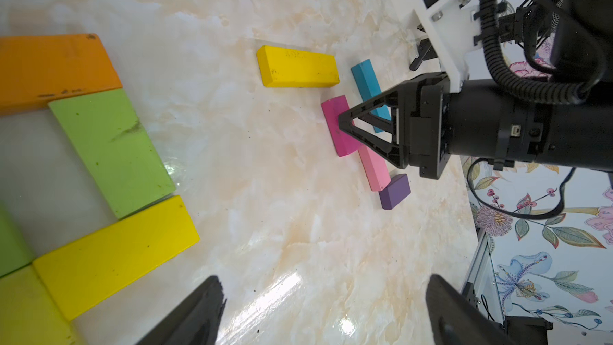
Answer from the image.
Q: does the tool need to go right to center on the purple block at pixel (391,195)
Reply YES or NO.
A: YES
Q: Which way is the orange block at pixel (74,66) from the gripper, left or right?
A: Left
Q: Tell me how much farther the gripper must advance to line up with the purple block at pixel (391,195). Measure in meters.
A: 0.187 m
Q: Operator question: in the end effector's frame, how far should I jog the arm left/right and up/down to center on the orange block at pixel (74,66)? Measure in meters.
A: 0.125 m to the left, 0.075 m up
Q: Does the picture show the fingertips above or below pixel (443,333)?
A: Above
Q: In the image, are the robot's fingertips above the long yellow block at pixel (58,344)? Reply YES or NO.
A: YES
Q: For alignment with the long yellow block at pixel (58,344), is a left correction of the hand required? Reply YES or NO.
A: YES
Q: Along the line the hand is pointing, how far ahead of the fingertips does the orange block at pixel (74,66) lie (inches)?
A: 2.3 in
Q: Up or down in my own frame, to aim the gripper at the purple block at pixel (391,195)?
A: Down
